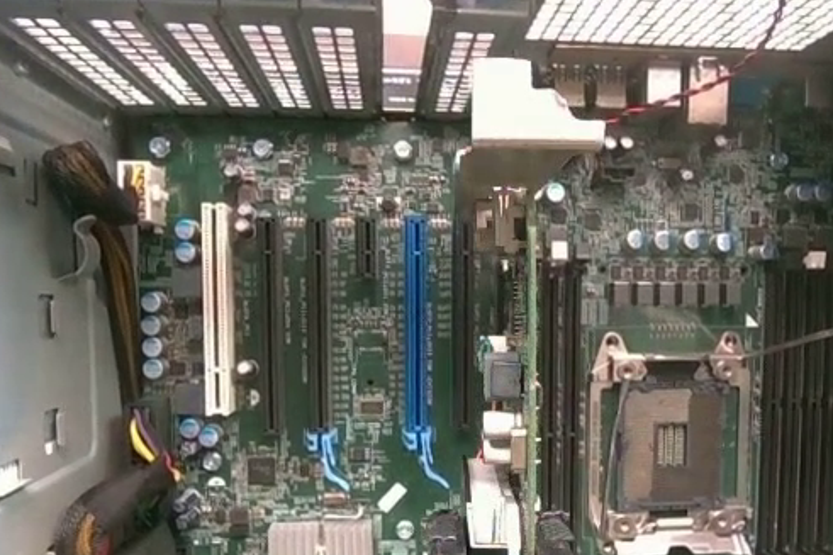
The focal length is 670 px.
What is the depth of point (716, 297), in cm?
29.7
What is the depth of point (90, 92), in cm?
24.2
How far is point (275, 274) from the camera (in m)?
0.28
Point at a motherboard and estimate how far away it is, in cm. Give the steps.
Pixel: (341, 314)
Edges: (144, 379), (762, 336)
Span in the image = √((762 - 144)² + (379 - 336)²) = 619 px
Physical span ≈ 27.2 cm
Depth = focal length · physical span / span in the image = 670 · 27.2 / 619 = 29.4 cm
